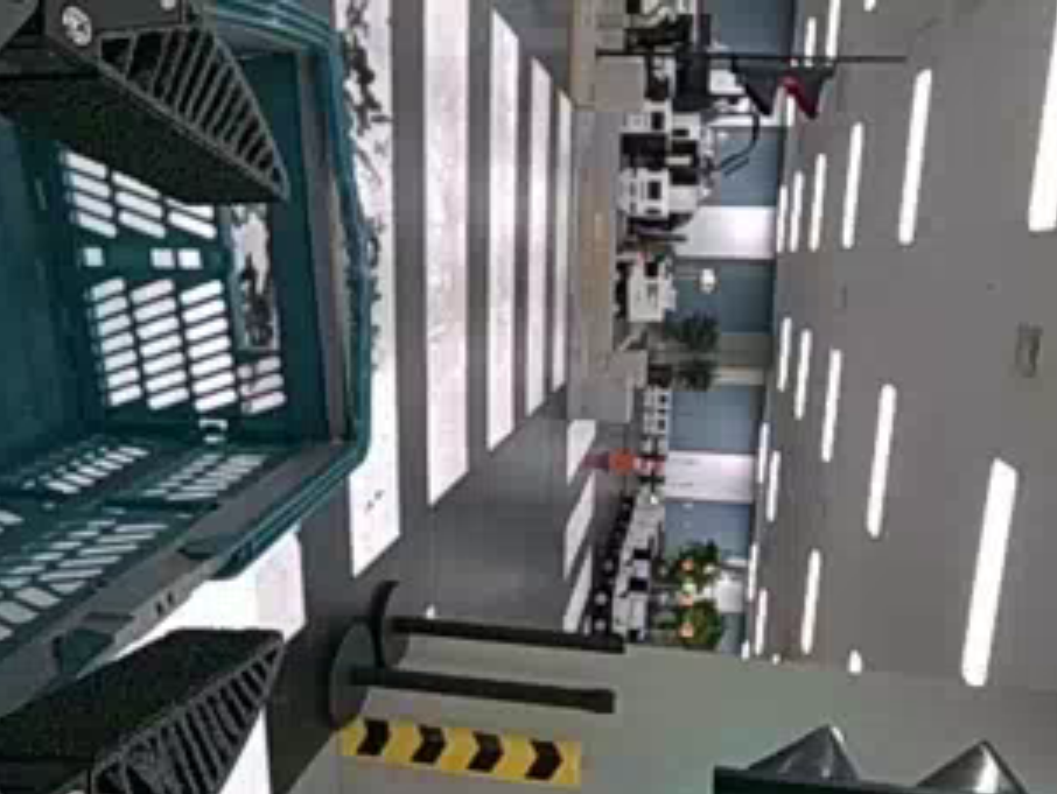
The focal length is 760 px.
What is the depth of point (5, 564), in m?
0.265
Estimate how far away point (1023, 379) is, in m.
3.704
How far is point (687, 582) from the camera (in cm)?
1077.3
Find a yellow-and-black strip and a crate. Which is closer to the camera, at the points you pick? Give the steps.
Yellow-and-black strip: pixel (449, 750), depth ~ 239.6 cm
Crate: pixel (152, 449), depth ~ 37.6 cm
Depths: 37.6 < 239.6
Closer to the camera: crate
